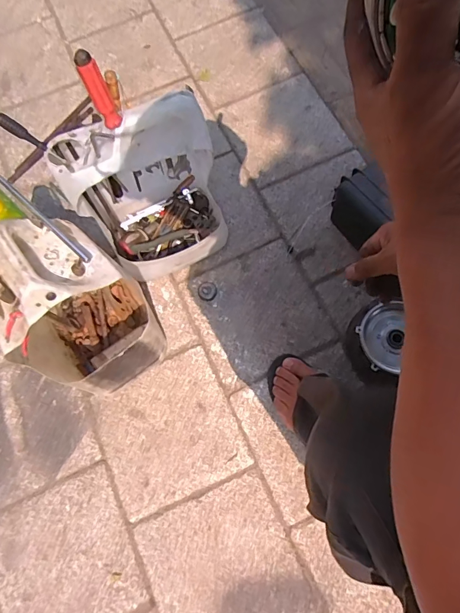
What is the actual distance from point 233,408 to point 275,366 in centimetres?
11.3

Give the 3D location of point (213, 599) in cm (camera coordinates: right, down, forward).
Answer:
(-2.8, 48.6, 68.0)

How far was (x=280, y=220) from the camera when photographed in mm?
867

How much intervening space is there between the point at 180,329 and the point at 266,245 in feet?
0.823

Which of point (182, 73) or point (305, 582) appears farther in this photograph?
point (182, 73)

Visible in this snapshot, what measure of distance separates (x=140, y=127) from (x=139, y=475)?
1.906 feet

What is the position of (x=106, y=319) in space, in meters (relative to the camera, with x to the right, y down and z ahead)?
(-0.242, 0.025, 0.808)

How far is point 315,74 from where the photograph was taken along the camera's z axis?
3.154 ft

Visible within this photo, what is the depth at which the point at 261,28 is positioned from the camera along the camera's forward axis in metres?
1.000

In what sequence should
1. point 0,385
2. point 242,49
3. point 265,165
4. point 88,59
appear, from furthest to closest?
1. point 242,49
2. point 265,165
3. point 0,385
4. point 88,59

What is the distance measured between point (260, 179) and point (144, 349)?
1.513ft

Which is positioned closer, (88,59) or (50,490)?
(88,59)

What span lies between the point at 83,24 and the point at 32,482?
3.523ft

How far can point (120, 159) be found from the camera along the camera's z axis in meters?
0.564

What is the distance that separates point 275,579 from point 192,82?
103.6cm

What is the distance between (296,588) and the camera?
68.1 cm

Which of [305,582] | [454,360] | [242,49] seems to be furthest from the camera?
[242,49]

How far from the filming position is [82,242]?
59.7cm

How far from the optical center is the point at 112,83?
1.861ft

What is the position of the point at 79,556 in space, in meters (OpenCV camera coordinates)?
(-0.259, 0.428, 0.703)

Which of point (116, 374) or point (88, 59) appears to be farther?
point (116, 374)

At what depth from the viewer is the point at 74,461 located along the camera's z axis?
0.752m

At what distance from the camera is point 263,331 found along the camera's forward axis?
0.811m
